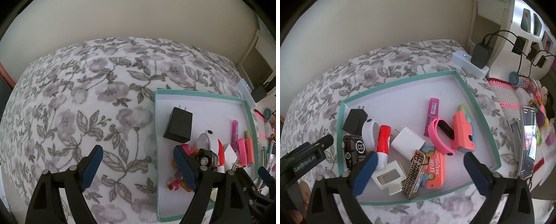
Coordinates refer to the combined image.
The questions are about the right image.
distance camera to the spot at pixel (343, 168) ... 15.5 cm
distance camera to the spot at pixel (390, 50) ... 33.5 cm
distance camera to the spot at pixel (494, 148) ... 15.3 cm
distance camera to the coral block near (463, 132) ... 15.0 cm
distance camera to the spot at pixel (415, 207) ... 14.0 cm
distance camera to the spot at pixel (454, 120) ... 17.3 cm
